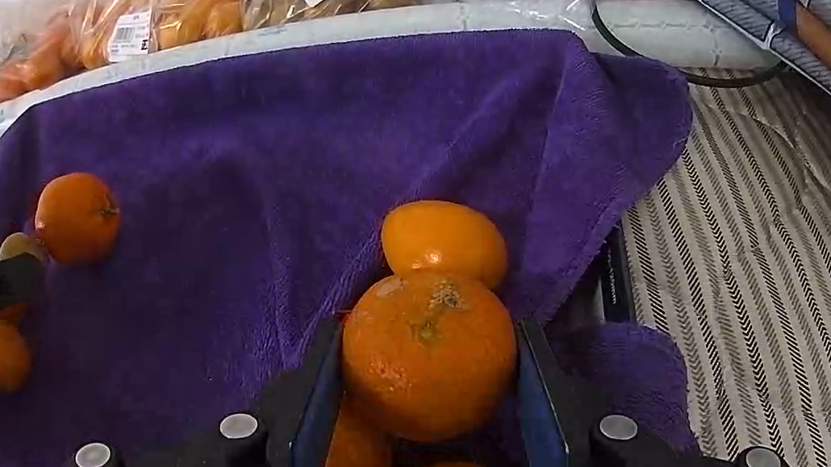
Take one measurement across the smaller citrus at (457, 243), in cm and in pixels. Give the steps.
True span ≈ 3.9 cm
Opposite edges: (381, 232), (507, 251)
Span in the image = √((507 − 381)² + (251 − 232)²) = 127 px
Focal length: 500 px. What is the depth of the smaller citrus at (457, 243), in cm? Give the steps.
Distance = focal length × true span ÷ span in the image = 500 × 3.9 ÷ 127 = 15.4 cm
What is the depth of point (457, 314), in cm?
10.6
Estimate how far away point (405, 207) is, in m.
0.155
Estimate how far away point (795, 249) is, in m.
0.152
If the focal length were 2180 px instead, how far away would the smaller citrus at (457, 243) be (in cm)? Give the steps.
Distance = focal length × true span ÷ span in the image = 2180 × 3.9 ÷ 127 = 66.9 cm
